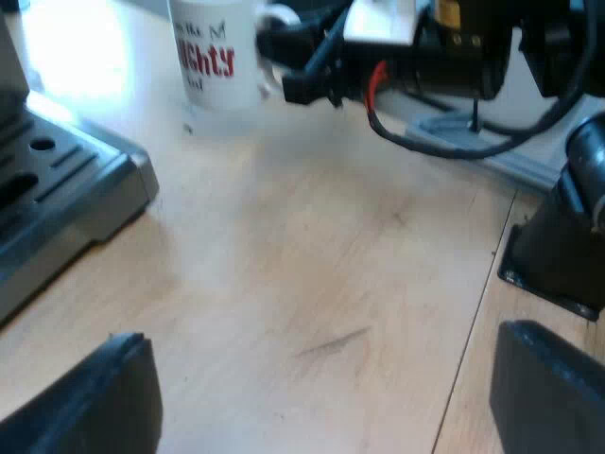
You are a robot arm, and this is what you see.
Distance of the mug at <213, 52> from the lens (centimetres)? 45.0 cm from the camera.
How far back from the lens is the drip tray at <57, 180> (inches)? The camera is 16.7 in from the drip tray at <57, 180>.
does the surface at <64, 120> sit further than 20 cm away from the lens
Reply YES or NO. YES.
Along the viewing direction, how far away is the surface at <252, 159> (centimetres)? 56.9 cm or so.
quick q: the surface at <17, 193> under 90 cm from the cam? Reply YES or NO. YES.
